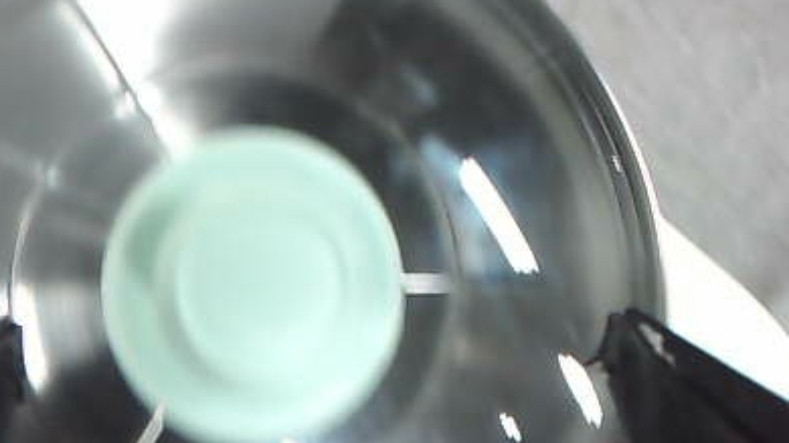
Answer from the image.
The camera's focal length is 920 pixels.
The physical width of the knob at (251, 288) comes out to 0.048 m.
